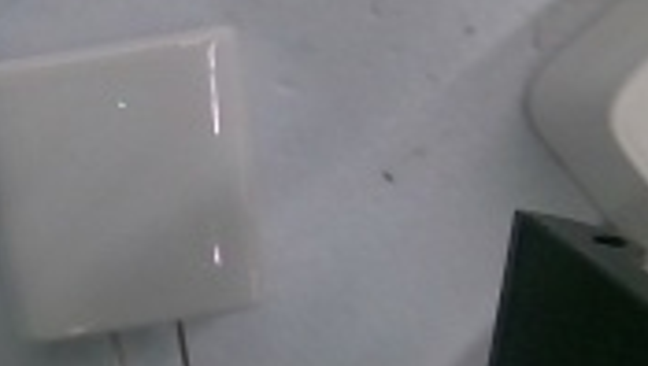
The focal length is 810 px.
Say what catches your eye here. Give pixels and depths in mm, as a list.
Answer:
- white plug (120, 205): 155 mm

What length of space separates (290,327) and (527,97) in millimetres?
65

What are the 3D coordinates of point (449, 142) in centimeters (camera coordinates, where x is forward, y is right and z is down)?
(17.0, 2.4, -0.8)

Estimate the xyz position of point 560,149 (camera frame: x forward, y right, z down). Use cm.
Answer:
(17.0, 4.4, -0.6)

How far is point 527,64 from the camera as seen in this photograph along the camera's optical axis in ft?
0.562

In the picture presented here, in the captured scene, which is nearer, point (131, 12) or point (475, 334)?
point (131, 12)

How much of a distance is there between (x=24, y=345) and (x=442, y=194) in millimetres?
92

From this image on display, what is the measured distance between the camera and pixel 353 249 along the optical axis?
0.170 meters

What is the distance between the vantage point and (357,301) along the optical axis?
172 millimetres

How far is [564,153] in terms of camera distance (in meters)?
0.170

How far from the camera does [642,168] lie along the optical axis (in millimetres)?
147

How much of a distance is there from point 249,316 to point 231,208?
24 millimetres

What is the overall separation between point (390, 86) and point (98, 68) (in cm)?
5.7

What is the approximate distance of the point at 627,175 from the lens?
6.01 inches

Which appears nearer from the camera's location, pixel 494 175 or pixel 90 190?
pixel 90 190

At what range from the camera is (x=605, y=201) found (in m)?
0.171

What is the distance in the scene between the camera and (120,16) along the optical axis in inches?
5.99
